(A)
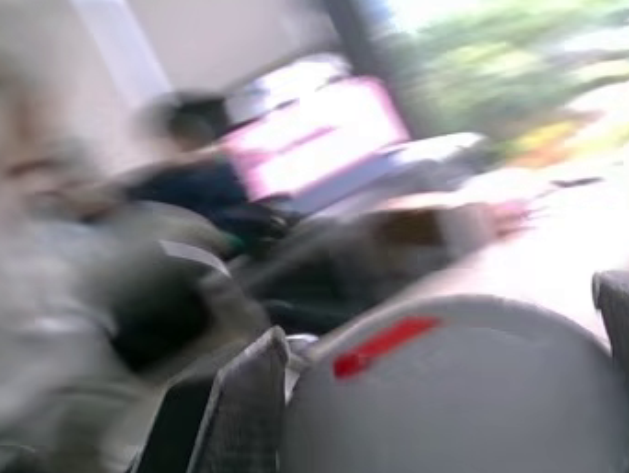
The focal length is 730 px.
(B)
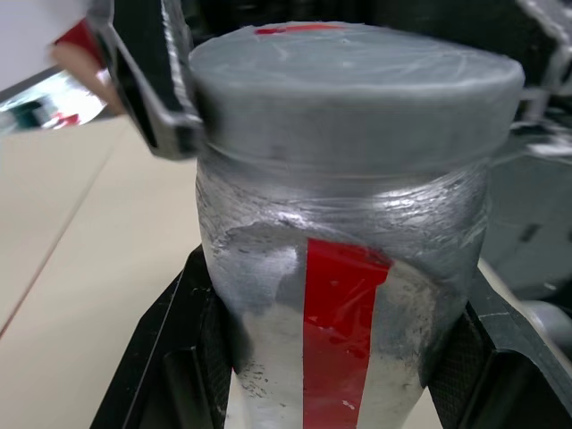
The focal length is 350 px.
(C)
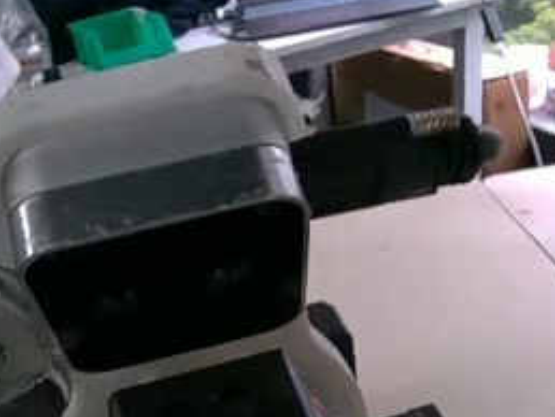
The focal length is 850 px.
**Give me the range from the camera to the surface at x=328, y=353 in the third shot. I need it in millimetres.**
158

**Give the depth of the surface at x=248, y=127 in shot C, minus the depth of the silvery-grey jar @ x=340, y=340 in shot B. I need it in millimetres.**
64

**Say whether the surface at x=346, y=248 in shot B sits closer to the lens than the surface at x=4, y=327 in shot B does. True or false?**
True

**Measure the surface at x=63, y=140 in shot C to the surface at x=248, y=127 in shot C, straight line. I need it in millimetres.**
26

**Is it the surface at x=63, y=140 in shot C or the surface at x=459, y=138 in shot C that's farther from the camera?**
surface at x=459, y=138 in shot C

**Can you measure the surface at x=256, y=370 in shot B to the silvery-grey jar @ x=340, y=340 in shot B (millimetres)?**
21

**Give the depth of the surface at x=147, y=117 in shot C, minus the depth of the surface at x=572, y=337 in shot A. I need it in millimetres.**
29

